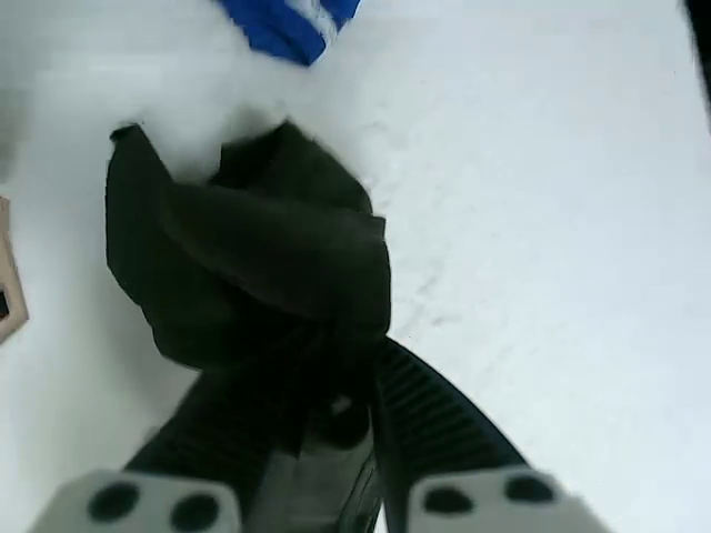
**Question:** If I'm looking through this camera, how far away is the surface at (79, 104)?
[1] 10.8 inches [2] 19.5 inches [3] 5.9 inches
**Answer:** [1] 10.8 inches

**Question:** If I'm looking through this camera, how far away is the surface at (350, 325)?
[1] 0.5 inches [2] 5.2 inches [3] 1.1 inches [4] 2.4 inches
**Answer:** [2] 5.2 inches

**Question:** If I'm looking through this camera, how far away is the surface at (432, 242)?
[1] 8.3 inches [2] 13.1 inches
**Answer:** [2] 13.1 inches

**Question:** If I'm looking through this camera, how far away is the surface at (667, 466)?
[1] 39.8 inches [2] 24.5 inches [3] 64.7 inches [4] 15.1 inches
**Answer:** [4] 15.1 inches

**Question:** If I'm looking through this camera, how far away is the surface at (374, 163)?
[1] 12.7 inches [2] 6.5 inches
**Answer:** [1] 12.7 inches

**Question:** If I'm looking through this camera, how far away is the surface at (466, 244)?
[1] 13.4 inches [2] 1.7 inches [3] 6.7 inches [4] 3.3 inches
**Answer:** [1] 13.4 inches

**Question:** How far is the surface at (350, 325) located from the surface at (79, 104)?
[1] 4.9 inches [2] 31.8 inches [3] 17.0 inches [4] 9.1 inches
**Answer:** [4] 9.1 inches

